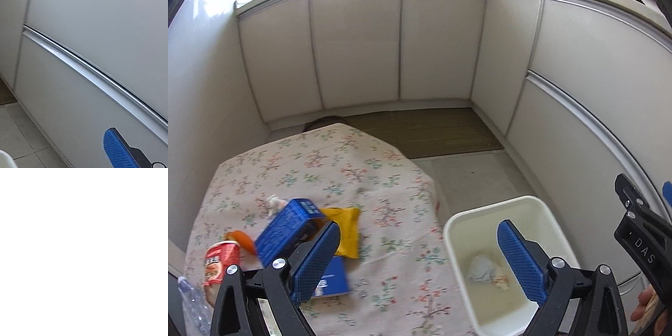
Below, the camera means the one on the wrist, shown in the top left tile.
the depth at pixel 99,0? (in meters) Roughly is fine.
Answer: Around 0.38 m.
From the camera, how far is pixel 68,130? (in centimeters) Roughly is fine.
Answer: Looks like 51 cm.
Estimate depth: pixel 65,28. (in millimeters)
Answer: Estimated at 469 mm.
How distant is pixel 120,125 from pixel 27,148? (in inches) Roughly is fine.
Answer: About 16 in, straight-line.
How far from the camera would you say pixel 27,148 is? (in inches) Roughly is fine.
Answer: The depth is 24 in.
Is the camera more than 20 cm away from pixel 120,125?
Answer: yes
